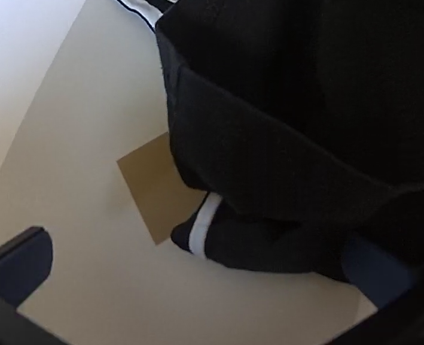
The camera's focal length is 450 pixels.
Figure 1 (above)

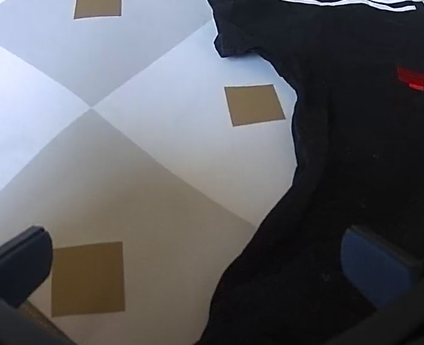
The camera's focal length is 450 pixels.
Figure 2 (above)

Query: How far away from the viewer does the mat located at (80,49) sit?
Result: Around 34.4 centimetres
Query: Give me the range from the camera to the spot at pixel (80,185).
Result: Around 28.1 centimetres
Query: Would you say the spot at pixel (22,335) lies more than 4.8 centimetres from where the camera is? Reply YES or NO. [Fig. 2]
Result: YES
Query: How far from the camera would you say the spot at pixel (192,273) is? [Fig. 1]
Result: Around 17.4 centimetres
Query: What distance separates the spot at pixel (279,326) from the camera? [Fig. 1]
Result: Around 16.4 centimetres
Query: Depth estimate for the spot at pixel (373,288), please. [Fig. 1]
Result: Around 11.6 centimetres
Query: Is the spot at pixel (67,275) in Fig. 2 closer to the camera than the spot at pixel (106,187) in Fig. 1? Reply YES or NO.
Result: NO
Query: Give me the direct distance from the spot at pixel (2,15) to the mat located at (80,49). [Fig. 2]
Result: Around 9.8 centimetres
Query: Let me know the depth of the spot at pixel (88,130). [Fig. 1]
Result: Around 20.0 centimetres
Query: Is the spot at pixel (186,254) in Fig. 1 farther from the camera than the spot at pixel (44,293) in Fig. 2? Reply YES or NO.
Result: NO
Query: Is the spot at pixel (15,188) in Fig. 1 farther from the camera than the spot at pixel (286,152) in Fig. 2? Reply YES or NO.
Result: NO
